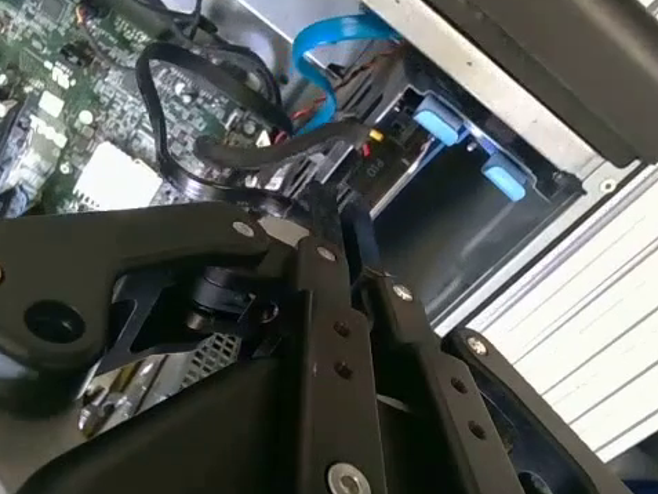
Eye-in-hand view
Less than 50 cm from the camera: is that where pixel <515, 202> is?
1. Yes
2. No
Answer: 1. Yes
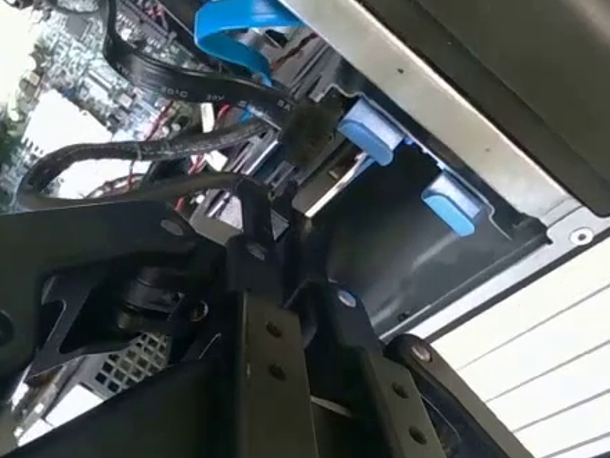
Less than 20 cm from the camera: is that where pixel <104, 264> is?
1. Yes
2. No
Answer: 1. Yes
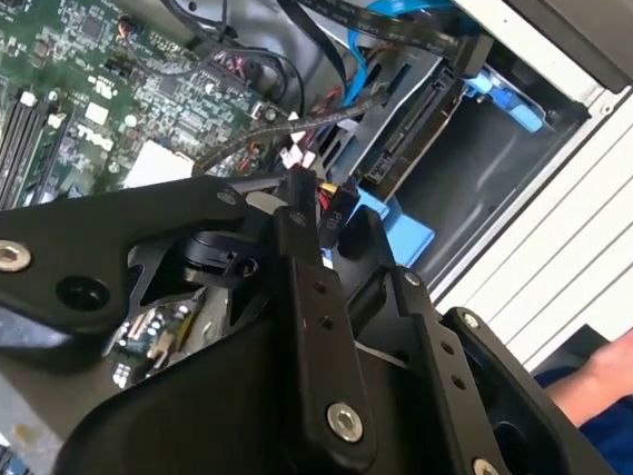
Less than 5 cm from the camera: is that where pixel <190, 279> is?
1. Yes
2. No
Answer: 2. No
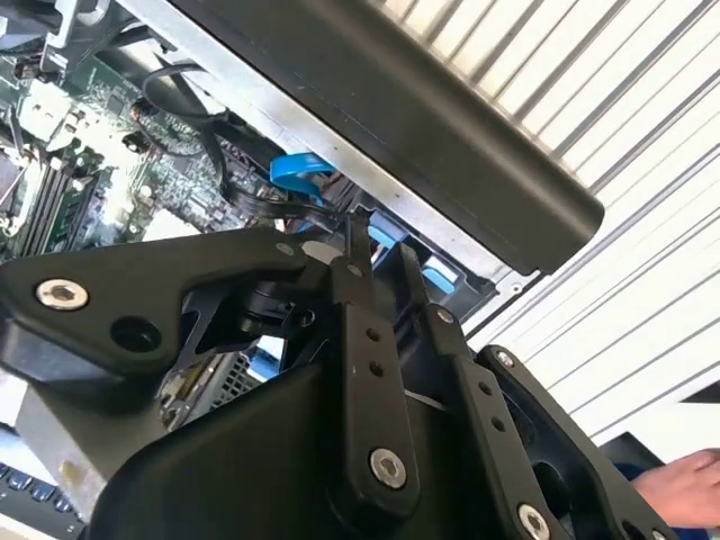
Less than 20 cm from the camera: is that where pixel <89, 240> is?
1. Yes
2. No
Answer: 2. No
